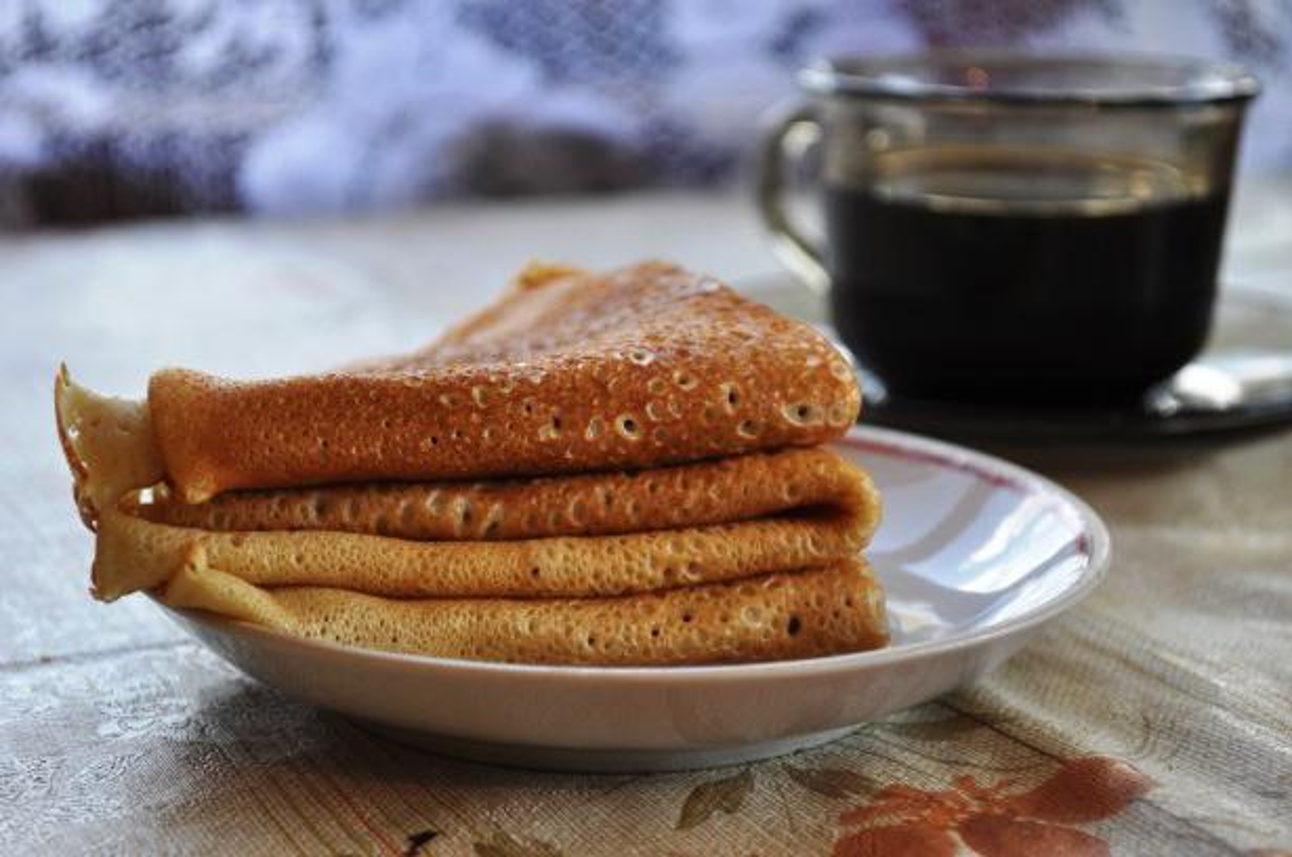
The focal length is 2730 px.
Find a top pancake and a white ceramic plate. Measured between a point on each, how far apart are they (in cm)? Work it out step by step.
Top pancake: pixel (522, 389), depth ≈ 45.0 cm
White ceramic plate: pixel (688, 719), depth ≈ 41.6 cm
Offset across the image ≈ 5.7 cm
Depth offset = 45.0 - 41.6 = 3.4 cm
Total distance = √(offset across the image² + depth offset²) = √(5.7² + 3.4²) = 6.6 cm
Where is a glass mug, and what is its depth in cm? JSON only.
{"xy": [1015, 217], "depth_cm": 61.4}
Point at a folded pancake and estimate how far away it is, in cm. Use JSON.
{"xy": [454, 538], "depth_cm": 45.0}
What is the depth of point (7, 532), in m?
0.575
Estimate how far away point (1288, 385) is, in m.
0.661
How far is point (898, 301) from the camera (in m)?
0.634
